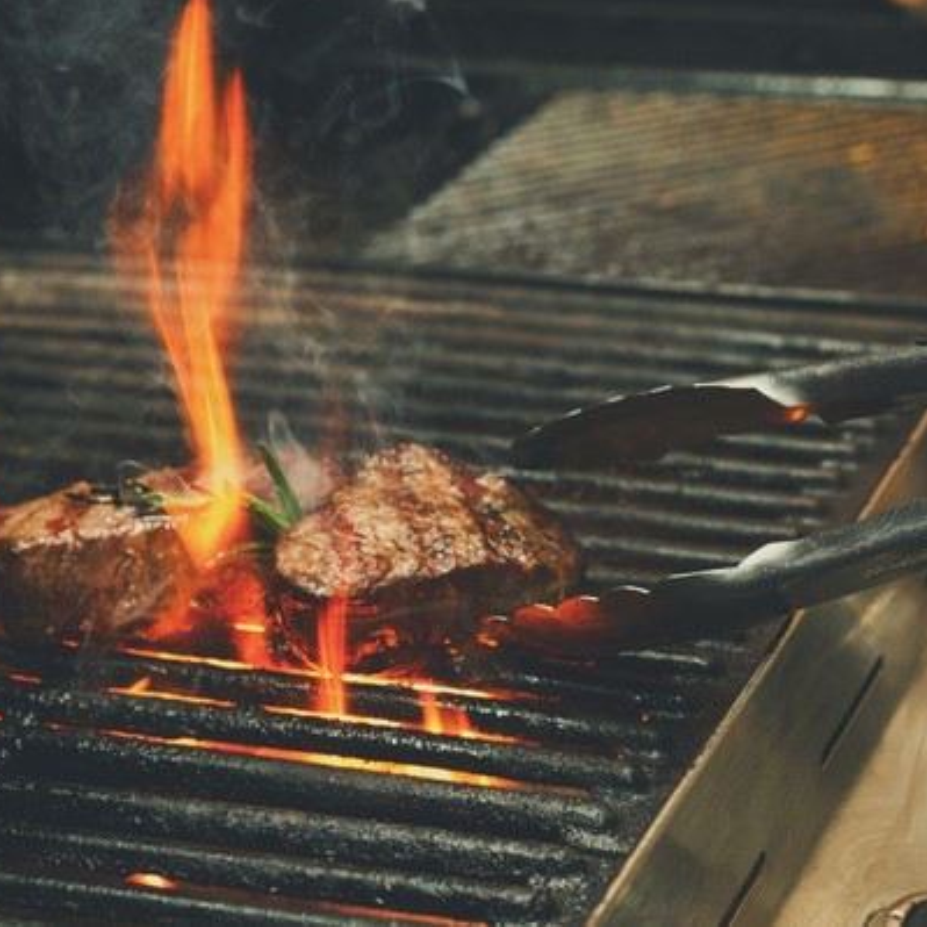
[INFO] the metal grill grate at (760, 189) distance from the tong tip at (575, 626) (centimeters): 36.0
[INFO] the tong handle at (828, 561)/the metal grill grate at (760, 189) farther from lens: metal grill grate
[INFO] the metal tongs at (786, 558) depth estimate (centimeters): 59.8
